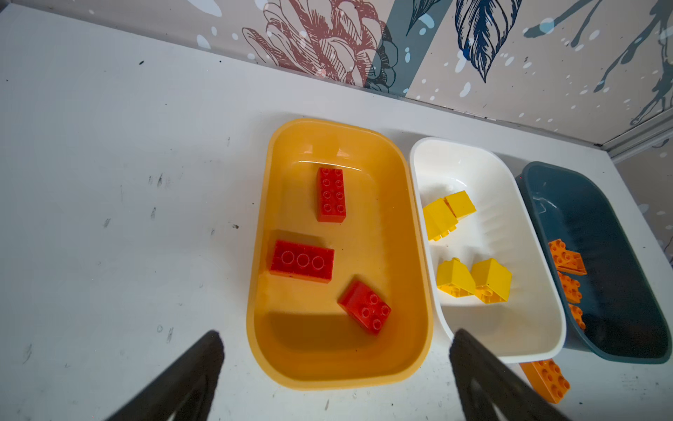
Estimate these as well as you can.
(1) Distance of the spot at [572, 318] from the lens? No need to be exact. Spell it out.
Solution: twenty-six centimetres
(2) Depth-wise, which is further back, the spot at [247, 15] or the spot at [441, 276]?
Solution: the spot at [247, 15]
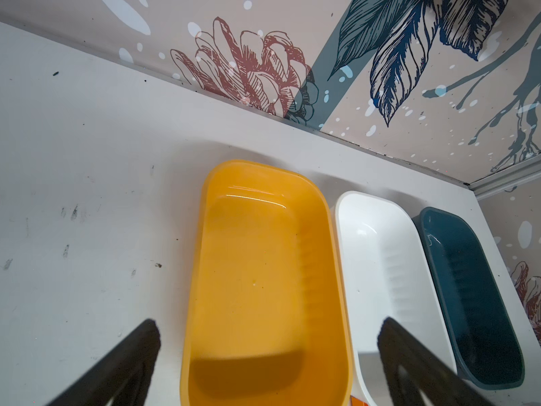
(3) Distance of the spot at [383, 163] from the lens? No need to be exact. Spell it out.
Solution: fifty-two centimetres
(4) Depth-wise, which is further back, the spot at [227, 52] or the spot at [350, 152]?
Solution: the spot at [350, 152]
